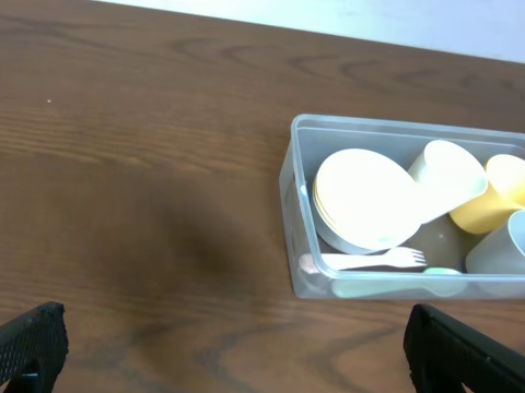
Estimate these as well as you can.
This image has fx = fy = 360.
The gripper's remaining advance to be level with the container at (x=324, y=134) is 31.5 centimeters.
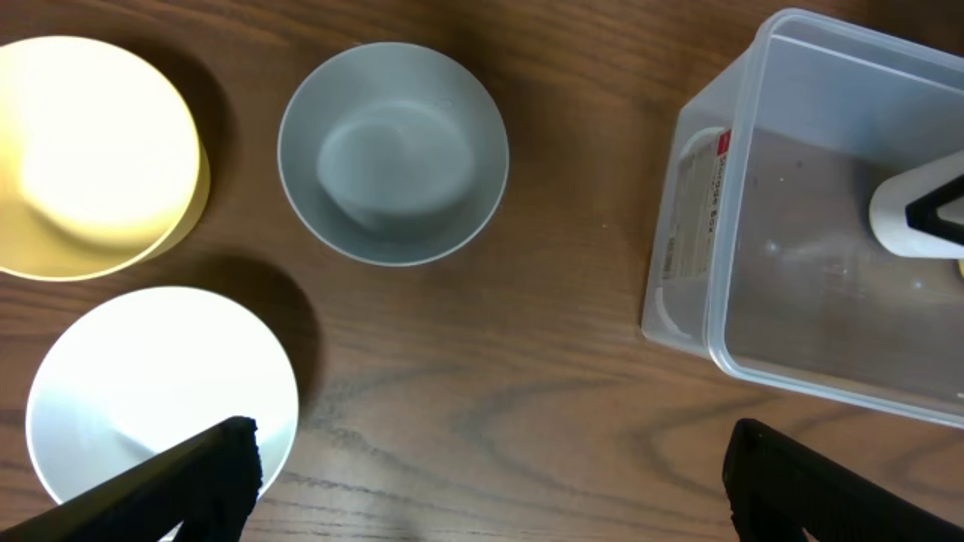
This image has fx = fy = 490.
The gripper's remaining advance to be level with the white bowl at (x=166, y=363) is 15.0 centimeters.
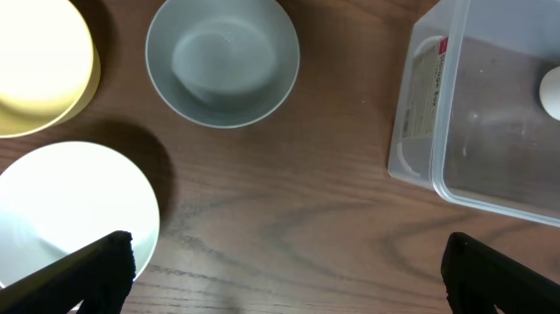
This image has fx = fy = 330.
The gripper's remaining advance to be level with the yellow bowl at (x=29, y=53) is 20.5 centimeters.
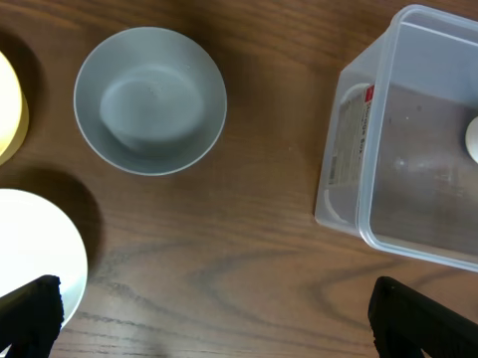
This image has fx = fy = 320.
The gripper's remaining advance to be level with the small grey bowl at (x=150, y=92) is 23.4 centimeters.
